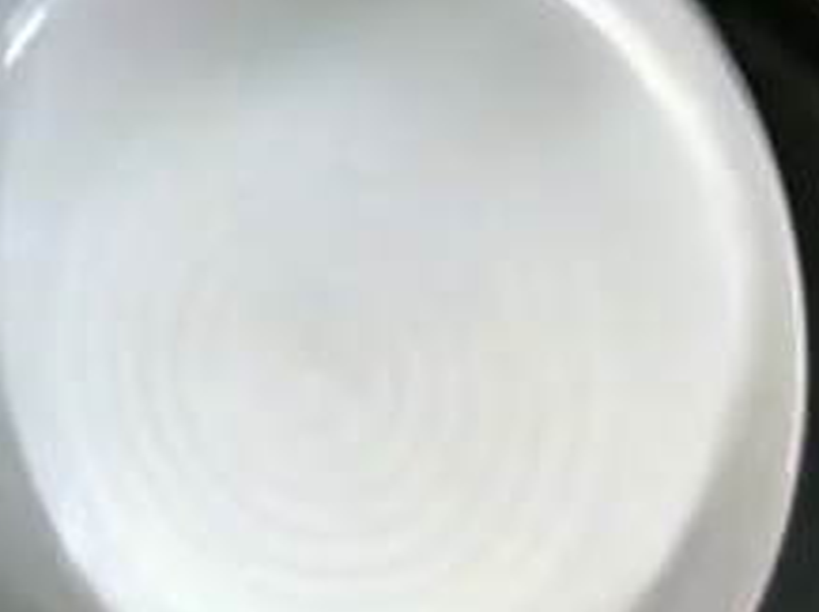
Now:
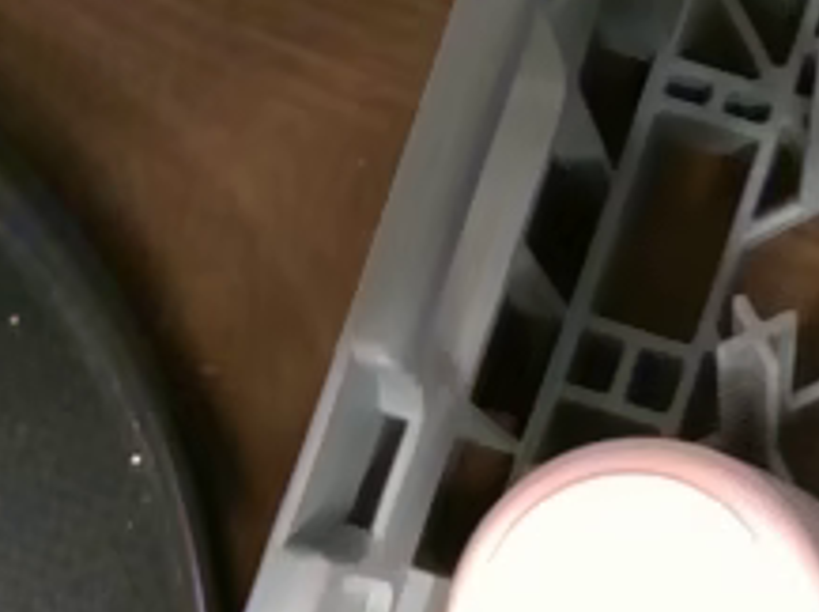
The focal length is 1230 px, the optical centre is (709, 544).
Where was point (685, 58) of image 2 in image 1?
out of view
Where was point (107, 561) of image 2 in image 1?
out of view
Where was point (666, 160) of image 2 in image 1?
out of view
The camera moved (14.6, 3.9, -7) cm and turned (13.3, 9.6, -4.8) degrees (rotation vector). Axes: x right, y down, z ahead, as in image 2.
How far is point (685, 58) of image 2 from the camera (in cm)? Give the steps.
Match in image 1: out of view, so can't triangulate
Depth by eye ~ 27.5 cm
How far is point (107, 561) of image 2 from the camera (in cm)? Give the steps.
Match in image 1: out of view, so can't triangulate
Depth by eye ~ 28.2 cm
